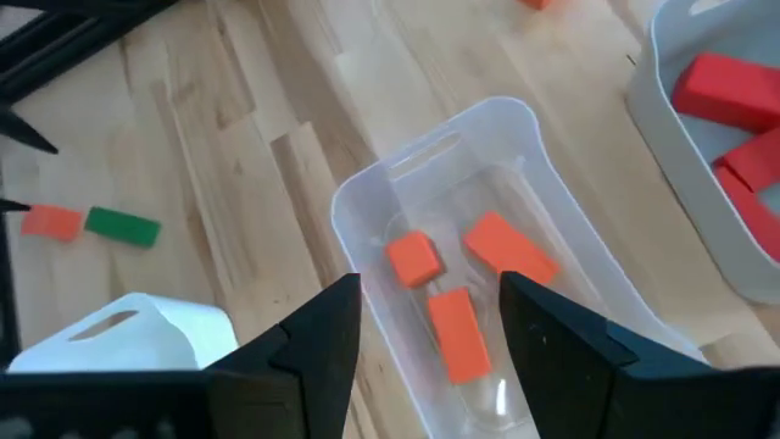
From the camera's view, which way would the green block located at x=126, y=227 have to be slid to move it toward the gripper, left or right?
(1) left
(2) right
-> 2
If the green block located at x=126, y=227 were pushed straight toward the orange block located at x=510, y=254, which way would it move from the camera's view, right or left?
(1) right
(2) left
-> 1
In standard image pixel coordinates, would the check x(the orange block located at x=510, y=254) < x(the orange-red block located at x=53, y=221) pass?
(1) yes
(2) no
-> 2
